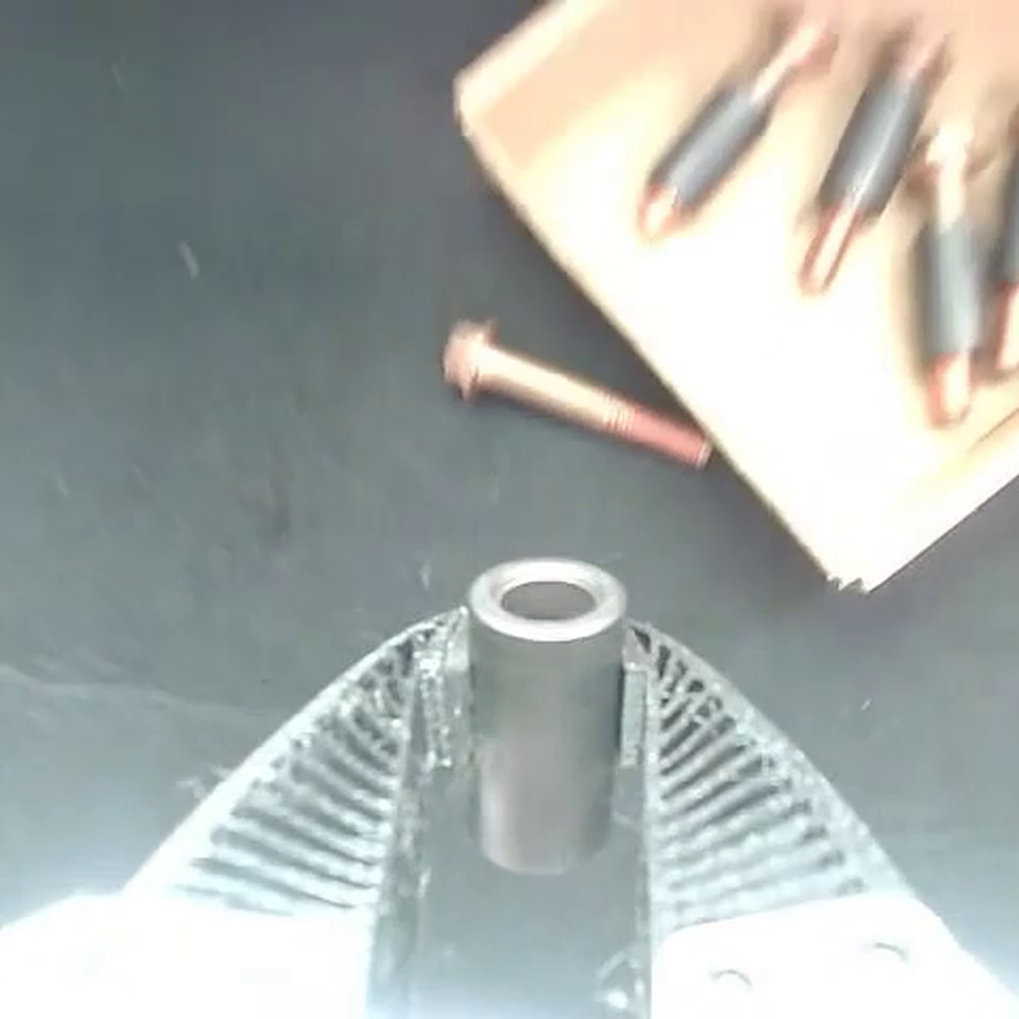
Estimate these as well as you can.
- What's the grey sleeve seen at [542, 744]'s width in cm? Leave out the unit.
= 2
- Okay, and how long is the grey sleeve seen at [542, 744] in cm? Leave out the unit.
= 4
- Compare the depth of the black cloth seen at [143, 317] and the grey sleeve seen at [542, 744]. Which is farther?
= black cloth
